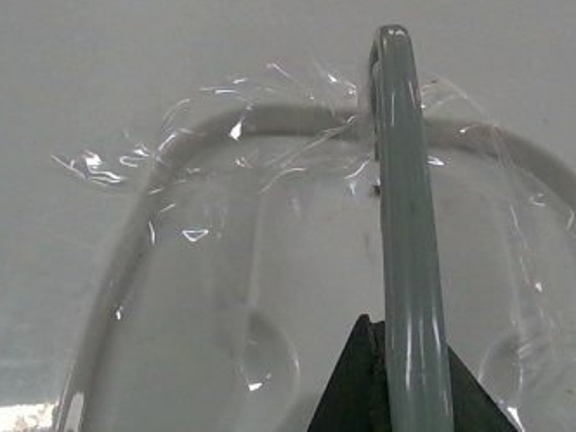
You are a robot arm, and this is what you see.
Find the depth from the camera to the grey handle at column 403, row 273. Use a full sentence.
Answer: The grey handle at column 403, row 273 lies at roughly 77 mm from the camera.
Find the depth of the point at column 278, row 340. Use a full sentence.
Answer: The point at column 278, row 340 lies at roughly 121 mm from the camera.
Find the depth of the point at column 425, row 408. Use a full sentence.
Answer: The point at column 425, row 408 lies at roughly 72 mm from the camera.
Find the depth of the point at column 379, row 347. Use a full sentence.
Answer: The point at column 379, row 347 lies at roughly 78 mm from the camera.
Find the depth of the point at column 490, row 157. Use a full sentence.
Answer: The point at column 490, row 157 lies at roughly 149 mm from the camera.
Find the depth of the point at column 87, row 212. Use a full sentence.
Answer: The point at column 87, row 212 lies at roughly 129 mm from the camera.
